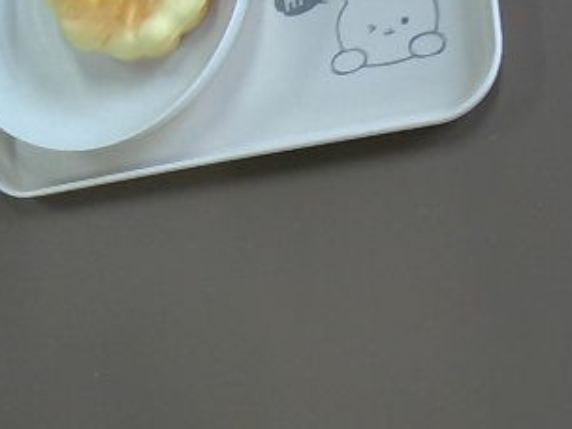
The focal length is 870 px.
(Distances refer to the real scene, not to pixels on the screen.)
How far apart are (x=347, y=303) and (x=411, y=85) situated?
111mm

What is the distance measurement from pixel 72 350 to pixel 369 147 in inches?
8.32

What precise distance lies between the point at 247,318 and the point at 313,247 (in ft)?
0.173

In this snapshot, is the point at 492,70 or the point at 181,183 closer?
the point at 492,70

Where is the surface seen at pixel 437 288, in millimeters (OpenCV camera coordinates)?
(72, 35, 409)

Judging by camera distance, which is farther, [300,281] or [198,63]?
[198,63]

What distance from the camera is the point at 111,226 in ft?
1.670

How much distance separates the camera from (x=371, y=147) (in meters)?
0.436

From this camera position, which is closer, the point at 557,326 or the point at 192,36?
the point at 557,326

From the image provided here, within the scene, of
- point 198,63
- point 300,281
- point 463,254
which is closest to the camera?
point 463,254

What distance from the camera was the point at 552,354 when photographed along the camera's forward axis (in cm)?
37.8

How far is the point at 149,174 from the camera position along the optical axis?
498 millimetres

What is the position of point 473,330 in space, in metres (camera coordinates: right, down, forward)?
(0.087, 0.054, 0.398)

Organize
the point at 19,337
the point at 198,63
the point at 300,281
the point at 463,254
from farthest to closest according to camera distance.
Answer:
the point at 19,337, the point at 198,63, the point at 300,281, the point at 463,254

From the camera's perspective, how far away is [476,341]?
396 mm

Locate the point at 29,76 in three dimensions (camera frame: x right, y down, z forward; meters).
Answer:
(-0.147, -0.079, 0.546)

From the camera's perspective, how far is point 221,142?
1.569 ft

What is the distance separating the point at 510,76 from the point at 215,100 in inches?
6.35

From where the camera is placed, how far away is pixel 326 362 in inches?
17.05

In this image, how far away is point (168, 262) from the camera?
487 millimetres

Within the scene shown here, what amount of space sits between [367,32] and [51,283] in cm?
23.4

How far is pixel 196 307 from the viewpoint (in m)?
0.475

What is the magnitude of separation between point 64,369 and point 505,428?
0.853ft
